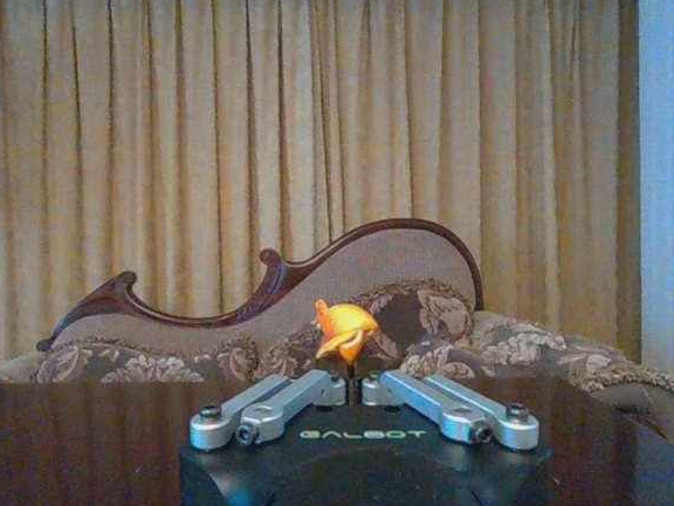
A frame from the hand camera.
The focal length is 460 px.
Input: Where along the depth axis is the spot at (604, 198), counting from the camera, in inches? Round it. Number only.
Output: 92
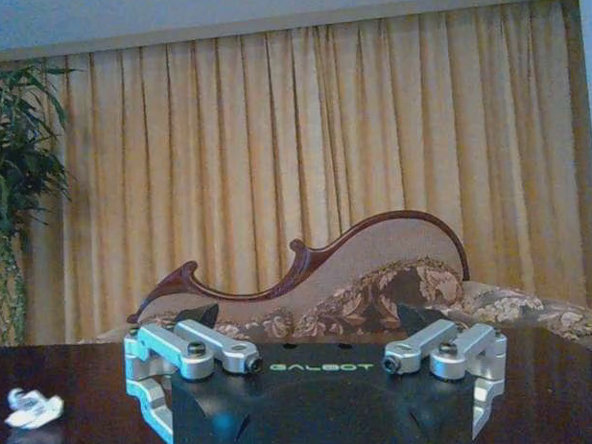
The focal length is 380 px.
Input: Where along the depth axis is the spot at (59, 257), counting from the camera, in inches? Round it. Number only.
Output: 100
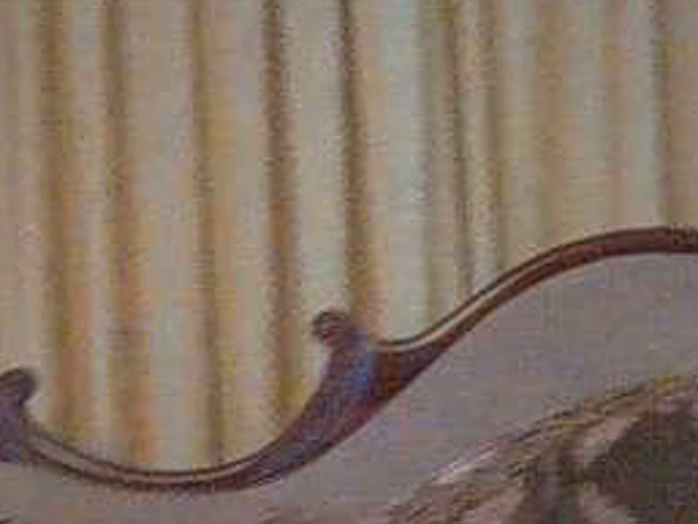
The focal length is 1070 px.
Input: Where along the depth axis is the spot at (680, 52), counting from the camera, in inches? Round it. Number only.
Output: 90
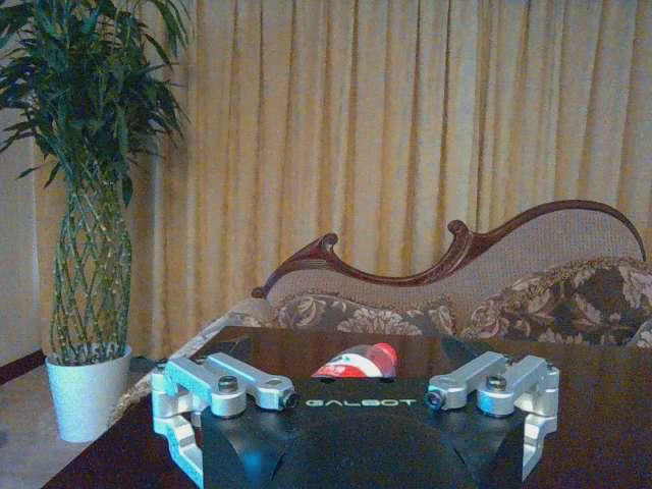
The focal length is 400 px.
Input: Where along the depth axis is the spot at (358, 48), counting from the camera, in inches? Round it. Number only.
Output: 88
